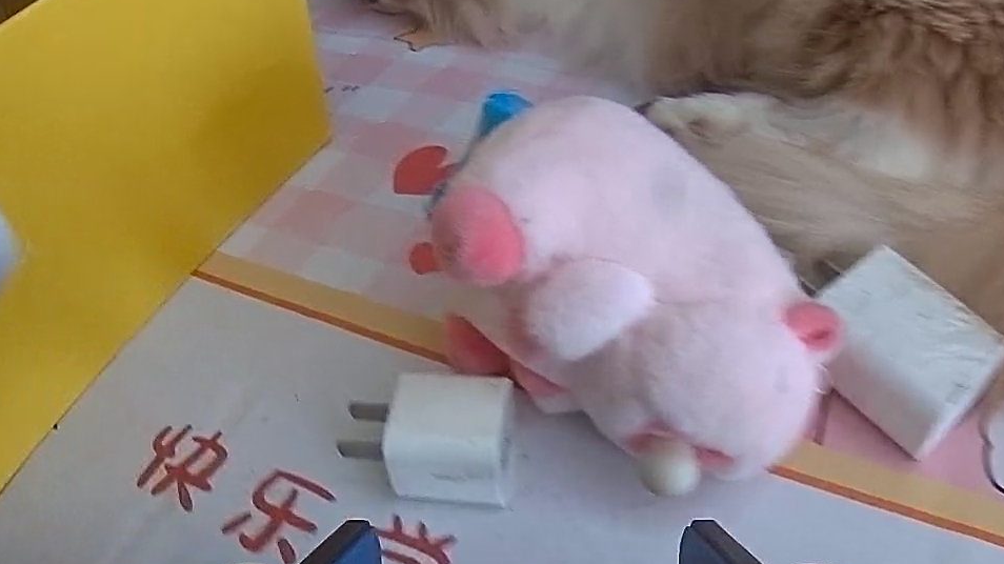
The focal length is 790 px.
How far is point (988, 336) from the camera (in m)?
0.197
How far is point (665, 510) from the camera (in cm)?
19.8
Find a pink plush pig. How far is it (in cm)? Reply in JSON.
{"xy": [639, 282], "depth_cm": 17.0}
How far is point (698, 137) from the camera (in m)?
0.273
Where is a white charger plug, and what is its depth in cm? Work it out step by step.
Pixel: (449, 437)
Edges: (421, 500), (432, 372)
Apparent size = √((432 - 421)² + (500 - 372)²) = 128 px
True size ≈ 3.2 cm
Depth = focal length × true size / apparent size = 790 × 3.2 / 128 = 19.8 cm
